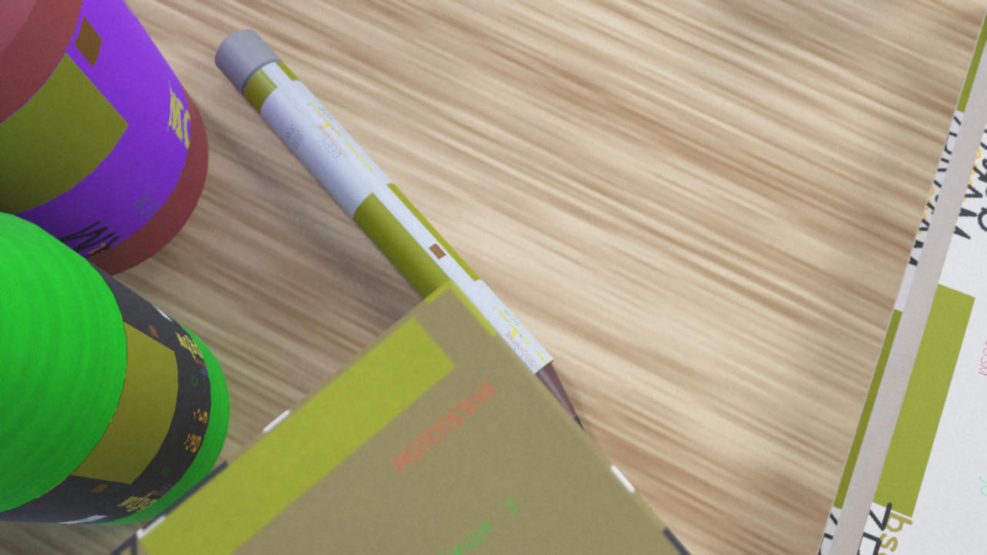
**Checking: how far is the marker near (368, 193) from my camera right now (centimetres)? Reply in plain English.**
Around 21.5 cm.

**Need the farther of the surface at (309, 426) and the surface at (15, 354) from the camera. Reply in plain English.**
The surface at (15, 354), I'd say.

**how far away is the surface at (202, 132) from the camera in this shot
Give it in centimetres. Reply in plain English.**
Depth: 22.8 cm.

